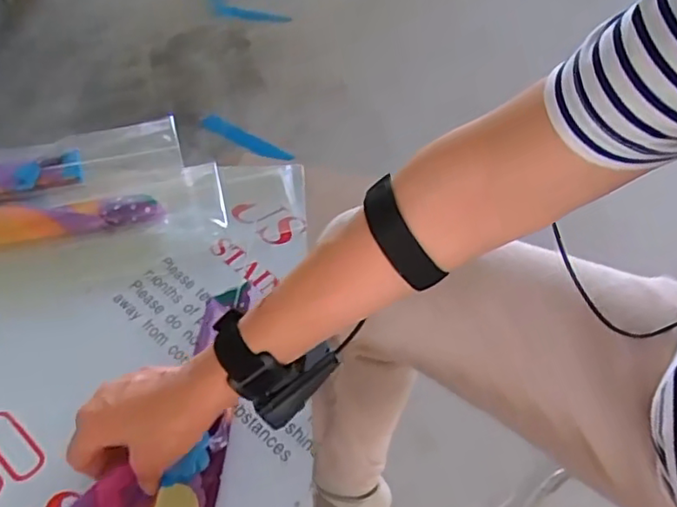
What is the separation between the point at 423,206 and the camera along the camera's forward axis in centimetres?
35.4

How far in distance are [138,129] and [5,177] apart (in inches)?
5.76

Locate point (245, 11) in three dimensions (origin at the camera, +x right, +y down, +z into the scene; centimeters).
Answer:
(-23.3, -60.6, 151.5)

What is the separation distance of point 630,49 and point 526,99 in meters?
0.06

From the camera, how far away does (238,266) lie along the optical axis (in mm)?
591

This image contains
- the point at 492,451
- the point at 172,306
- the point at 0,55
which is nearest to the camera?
the point at 172,306

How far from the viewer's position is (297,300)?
0.39 m

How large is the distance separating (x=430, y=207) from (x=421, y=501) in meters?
0.69

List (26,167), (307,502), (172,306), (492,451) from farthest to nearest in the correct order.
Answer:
1. (492,451)
2. (26,167)
3. (172,306)
4. (307,502)

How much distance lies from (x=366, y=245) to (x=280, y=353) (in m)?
0.10

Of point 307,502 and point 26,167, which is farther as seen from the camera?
point 26,167

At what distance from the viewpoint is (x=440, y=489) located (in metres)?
0.92

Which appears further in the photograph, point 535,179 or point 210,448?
point 210,448

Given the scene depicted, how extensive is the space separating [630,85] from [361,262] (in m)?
0.17

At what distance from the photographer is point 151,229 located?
605 millimetres

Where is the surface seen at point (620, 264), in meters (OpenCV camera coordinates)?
(0.300, 0.011, 0.658)

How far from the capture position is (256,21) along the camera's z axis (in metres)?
1.49

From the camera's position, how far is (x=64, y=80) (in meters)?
1.39

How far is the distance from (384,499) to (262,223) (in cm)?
45.8

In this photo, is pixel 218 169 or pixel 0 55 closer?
pixel 218 169

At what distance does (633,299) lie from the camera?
0.48 m

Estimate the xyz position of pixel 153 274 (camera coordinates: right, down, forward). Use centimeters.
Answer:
(-17.7, 2.0, 58.0)

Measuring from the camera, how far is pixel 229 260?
23.40 inches
